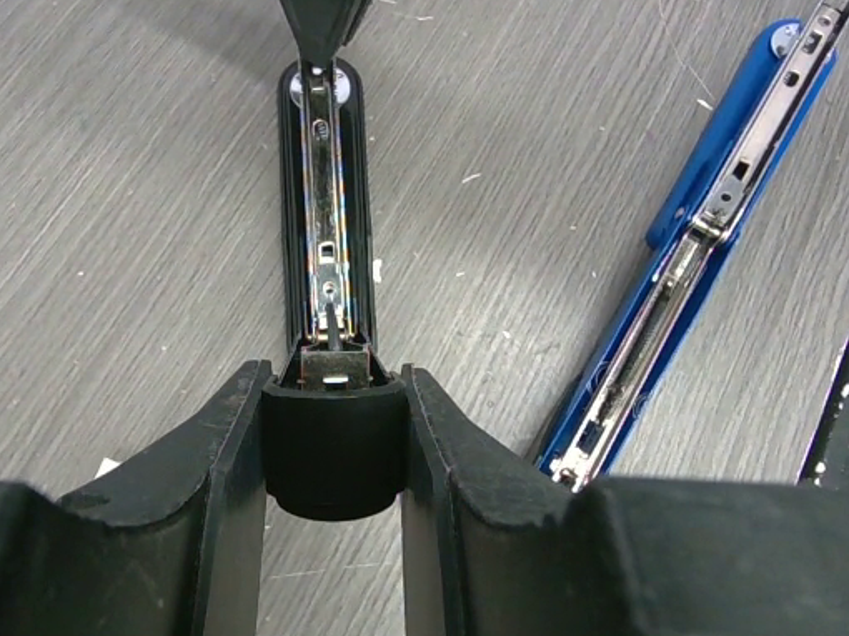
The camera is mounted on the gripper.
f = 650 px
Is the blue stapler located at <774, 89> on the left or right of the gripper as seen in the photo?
right
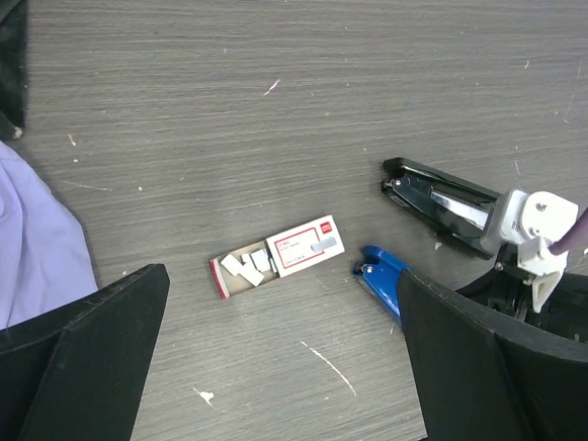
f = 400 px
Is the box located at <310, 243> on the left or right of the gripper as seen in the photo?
right
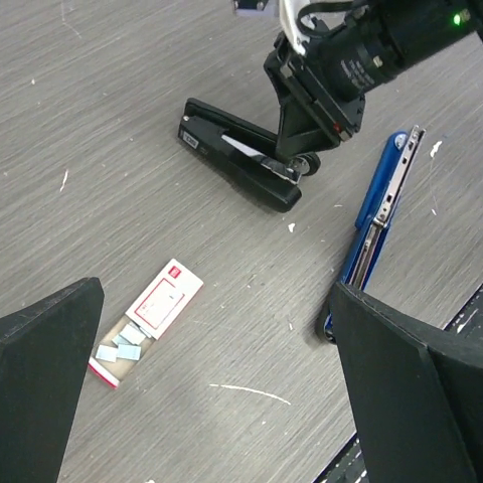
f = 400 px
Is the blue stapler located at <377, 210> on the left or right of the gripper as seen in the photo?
right
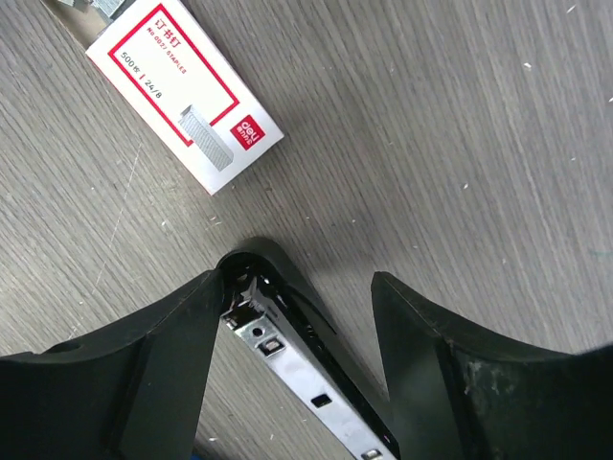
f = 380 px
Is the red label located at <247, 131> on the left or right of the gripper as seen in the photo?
left
